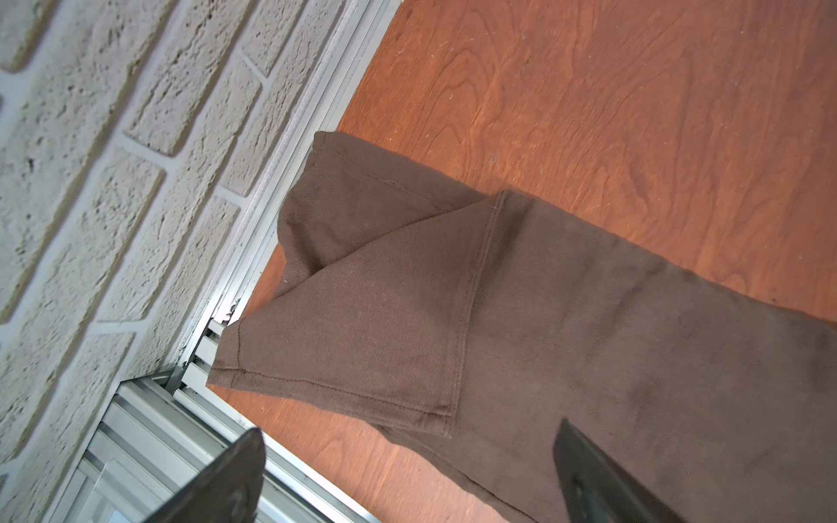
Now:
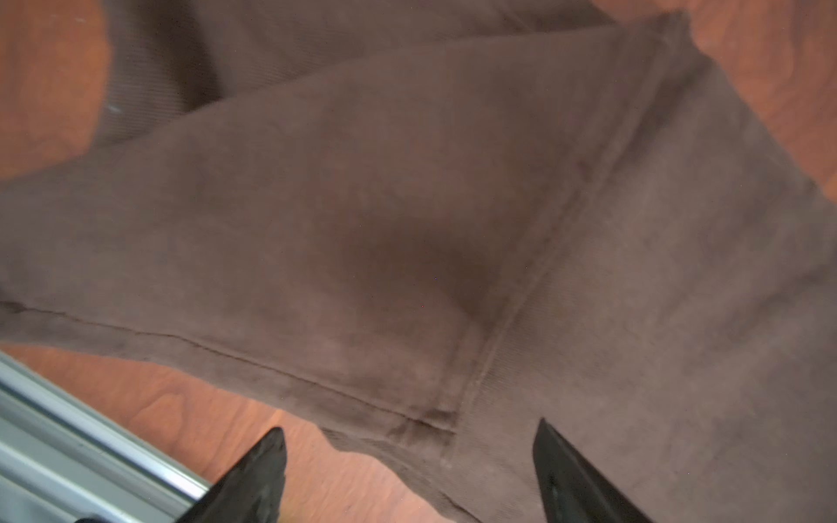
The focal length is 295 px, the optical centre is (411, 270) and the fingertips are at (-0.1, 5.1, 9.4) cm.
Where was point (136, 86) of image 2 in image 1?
[296, 269]
